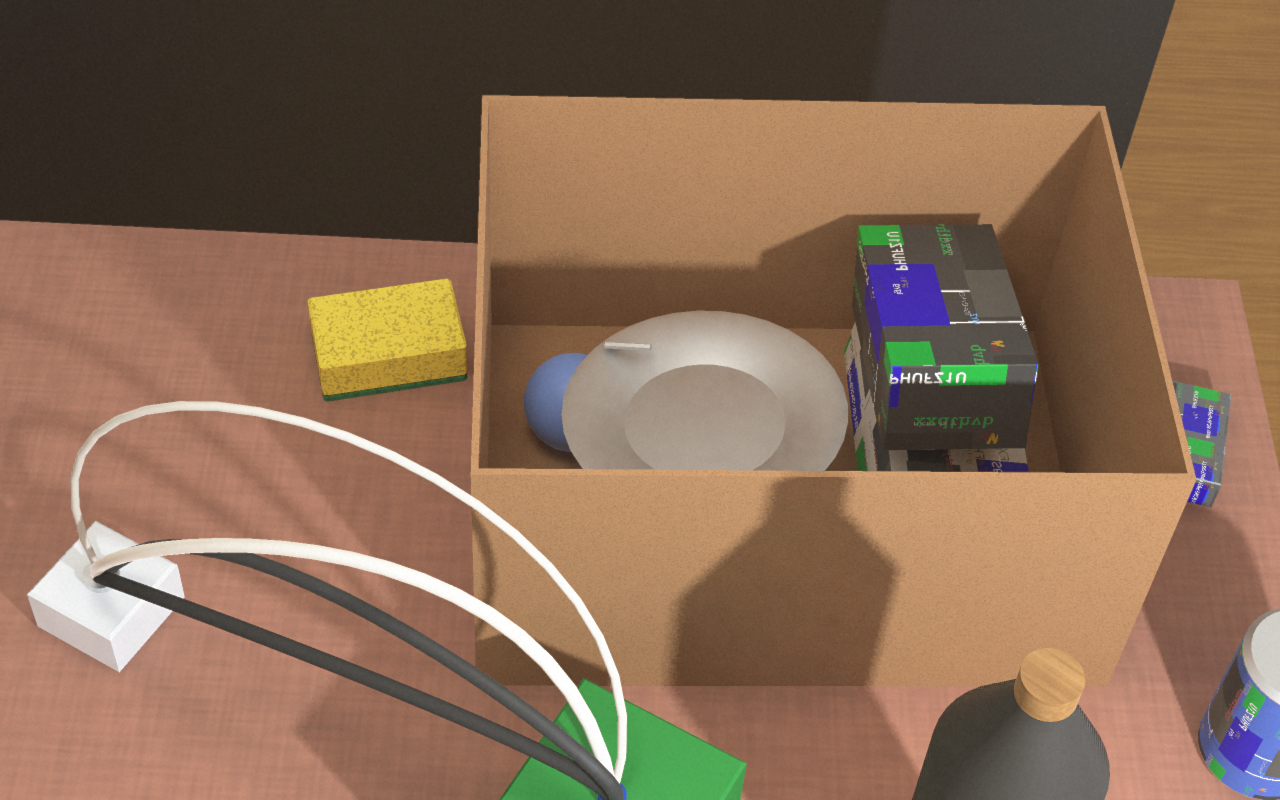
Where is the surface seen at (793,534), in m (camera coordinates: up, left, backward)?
(-0.076, -0.087, -1.170)

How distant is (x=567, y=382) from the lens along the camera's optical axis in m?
1.358

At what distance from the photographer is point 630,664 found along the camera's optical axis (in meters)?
1.274

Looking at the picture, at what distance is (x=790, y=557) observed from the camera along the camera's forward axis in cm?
118.8

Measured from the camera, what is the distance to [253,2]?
5.930 feet

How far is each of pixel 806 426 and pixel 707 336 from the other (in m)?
0.103

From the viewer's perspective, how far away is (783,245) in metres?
1.416

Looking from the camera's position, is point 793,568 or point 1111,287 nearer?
point 793,568

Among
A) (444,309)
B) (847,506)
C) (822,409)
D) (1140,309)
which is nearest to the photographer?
(847,506)

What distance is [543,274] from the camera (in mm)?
1432

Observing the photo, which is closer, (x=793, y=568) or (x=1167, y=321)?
(x=793, y=568)

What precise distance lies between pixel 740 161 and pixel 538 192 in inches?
5.34

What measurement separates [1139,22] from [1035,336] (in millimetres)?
452

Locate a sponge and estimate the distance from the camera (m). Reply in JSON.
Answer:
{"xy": [387, 339], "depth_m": 1.412}

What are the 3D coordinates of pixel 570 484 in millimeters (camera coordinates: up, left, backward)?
(-46, 38, -1127)

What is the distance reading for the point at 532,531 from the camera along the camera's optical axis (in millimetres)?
1161

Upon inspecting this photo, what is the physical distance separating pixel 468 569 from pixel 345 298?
0.223m

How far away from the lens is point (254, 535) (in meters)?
1.352
